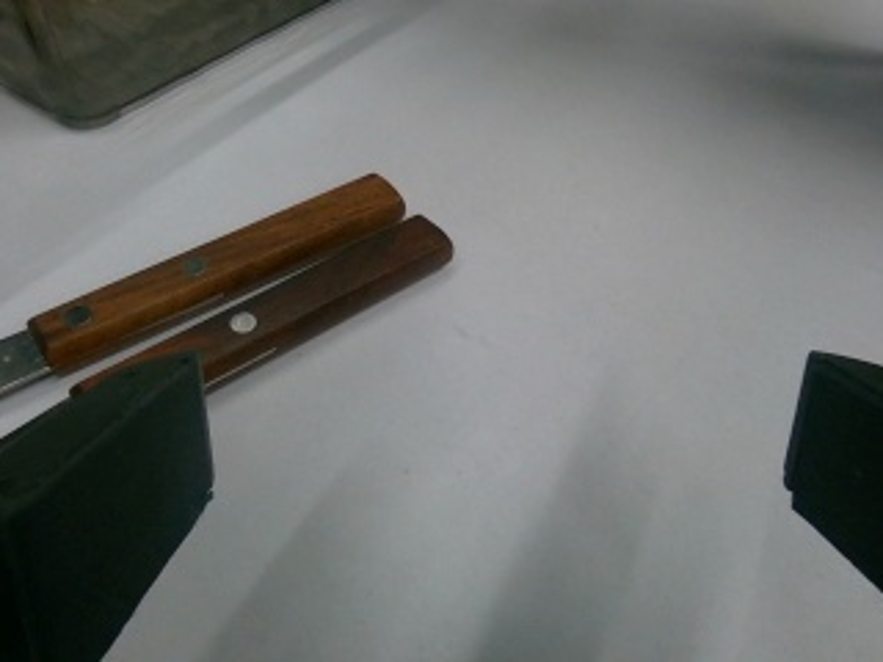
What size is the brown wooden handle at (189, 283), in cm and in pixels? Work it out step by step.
Physical size ≈ 9.6 cm
Opposite edges: (43, 346), (398, 194)
Size in pixels = √((398 − 43)² + (346 − 194)²) = 386 px
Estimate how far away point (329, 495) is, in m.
0.13
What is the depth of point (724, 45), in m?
0.30
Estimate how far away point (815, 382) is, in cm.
7.9
